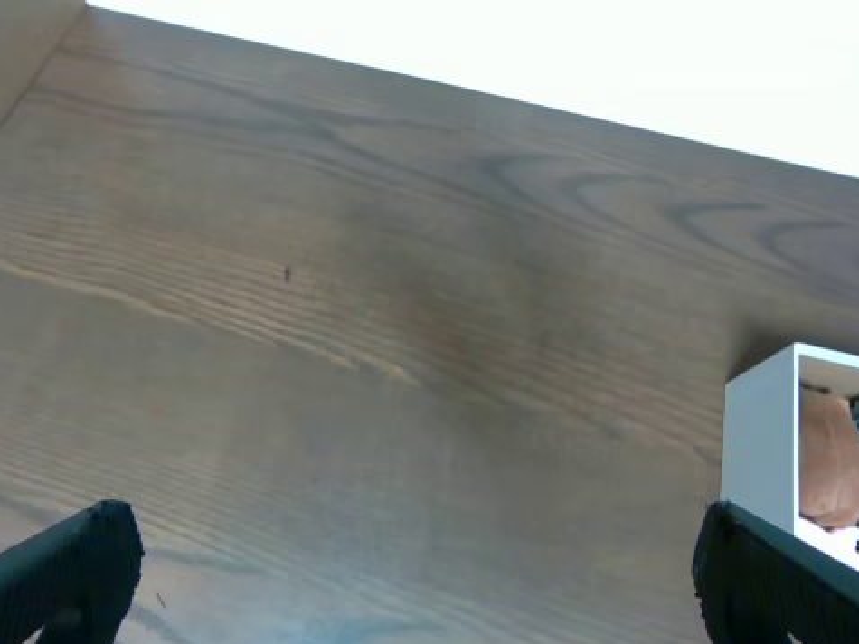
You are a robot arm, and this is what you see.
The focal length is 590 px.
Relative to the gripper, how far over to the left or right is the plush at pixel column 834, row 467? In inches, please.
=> Right: 12 inches.
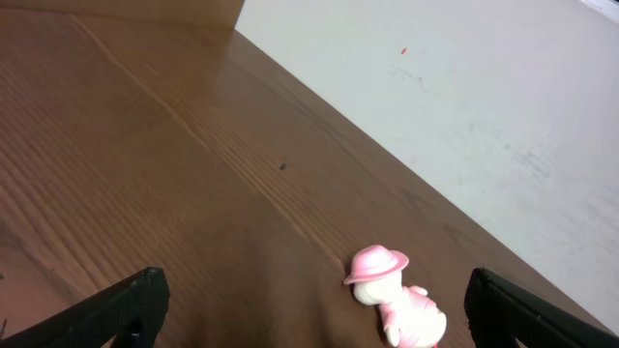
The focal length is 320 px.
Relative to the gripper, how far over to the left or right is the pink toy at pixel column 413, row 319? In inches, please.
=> Right: 4 inches.
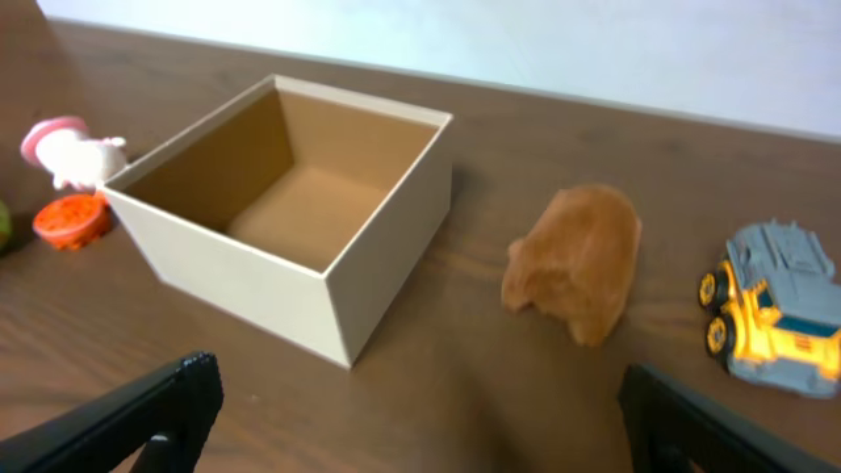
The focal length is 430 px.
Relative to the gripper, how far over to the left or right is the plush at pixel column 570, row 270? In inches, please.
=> Right: 4 inches.
